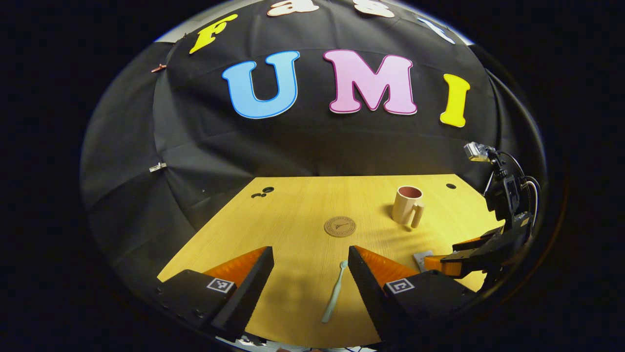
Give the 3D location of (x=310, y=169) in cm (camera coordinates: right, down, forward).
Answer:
(-0.5, -5.2, 69.9)

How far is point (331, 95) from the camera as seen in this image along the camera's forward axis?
50.2 centimetres

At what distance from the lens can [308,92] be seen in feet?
1.65

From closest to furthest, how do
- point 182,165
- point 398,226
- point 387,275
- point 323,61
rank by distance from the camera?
point 387,275 < point 398,226 < point 323,61 < point 182,165

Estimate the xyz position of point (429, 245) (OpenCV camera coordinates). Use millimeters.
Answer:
(288, 182, 269)

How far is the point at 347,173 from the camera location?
26.81 inches

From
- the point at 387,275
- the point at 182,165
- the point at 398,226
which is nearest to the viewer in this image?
the point at 387,275

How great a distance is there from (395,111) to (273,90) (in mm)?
492

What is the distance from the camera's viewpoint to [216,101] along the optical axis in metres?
0.53

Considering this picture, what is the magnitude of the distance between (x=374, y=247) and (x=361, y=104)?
544 millimetres

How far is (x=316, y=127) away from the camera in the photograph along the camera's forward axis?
591 mm

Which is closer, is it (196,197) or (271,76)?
(271,76)

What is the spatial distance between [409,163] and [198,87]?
1.10 m

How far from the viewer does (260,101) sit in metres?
0.52

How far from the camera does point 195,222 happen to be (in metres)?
0.62

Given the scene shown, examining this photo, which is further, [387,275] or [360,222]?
[360,222]

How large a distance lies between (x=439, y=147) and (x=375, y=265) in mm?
757

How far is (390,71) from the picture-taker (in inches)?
15.86

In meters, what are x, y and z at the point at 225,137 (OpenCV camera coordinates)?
(-0.395, -0.222, 0.621)

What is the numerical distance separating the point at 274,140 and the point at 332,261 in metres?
0.56

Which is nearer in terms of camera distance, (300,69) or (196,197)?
(300,69)

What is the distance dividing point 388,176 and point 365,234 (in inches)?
16.23

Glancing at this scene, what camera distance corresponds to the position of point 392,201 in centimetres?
48.3
